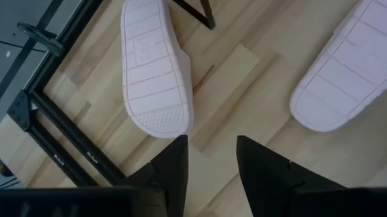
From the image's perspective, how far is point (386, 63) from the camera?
9.75 inches

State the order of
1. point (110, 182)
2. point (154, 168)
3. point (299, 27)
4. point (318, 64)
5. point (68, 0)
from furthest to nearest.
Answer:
point (68, 0)
point (110, 182)
point (299, 27)
point (318, 64)
point (154, 168)

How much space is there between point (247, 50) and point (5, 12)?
6.464 ft

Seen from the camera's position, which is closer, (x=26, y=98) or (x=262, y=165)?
(x=262, y=165)

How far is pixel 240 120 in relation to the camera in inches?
13.52

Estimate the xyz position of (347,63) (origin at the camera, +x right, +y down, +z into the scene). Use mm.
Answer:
(193, -57, 262)

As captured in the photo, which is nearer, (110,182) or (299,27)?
(299,27)

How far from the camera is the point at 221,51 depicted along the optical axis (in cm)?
34.8

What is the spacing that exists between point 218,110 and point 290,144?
0.408ft

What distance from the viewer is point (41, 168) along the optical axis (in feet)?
1.406

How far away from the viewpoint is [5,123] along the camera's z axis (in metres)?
0.444

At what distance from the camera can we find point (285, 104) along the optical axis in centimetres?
32.8

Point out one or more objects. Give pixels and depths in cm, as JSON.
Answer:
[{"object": "sole-up slide", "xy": [154, 63], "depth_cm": 30.5}]

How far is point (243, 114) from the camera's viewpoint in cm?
34.2

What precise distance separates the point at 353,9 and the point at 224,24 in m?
0.178

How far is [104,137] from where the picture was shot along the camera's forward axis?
15.72 inches

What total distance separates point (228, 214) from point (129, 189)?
0.362 meters

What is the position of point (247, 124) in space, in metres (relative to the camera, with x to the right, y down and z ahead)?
(0.087, 0.026, 0.341)
